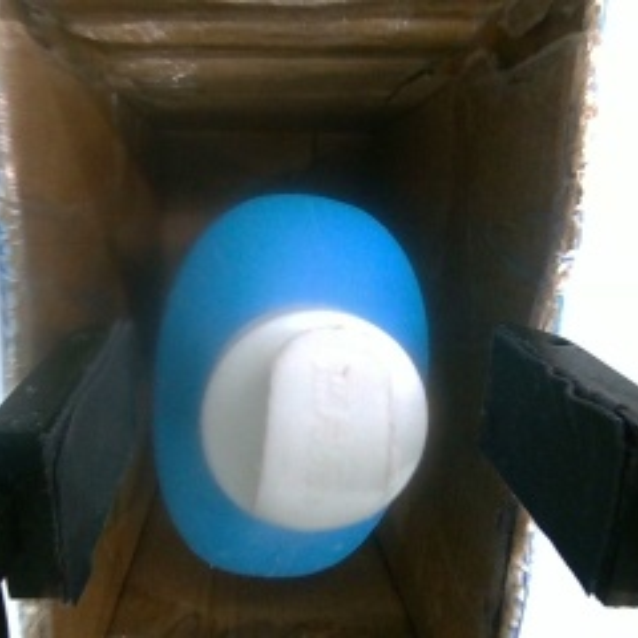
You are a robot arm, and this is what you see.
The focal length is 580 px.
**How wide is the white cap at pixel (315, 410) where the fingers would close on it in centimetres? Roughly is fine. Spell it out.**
Three centimetres

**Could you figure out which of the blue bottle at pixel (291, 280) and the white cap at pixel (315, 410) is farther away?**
The blue bottle

